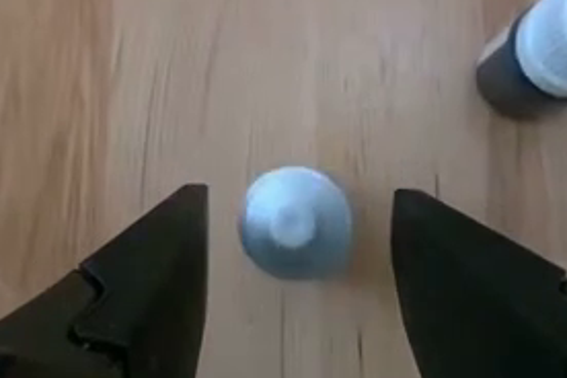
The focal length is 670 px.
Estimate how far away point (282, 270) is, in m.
0.11
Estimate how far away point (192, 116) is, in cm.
13.8
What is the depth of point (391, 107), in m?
0.14
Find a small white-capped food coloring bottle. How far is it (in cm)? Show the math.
Location: (296, 224)
Opposite edges: (297, 167), (297, 280)
Size in the image = 280 - 167 = 113 px
Actual size ~ 1.8 cm
Depth = focal length * actual size / size in the image = 670 * 1.8 / 113 = 10.7 cm
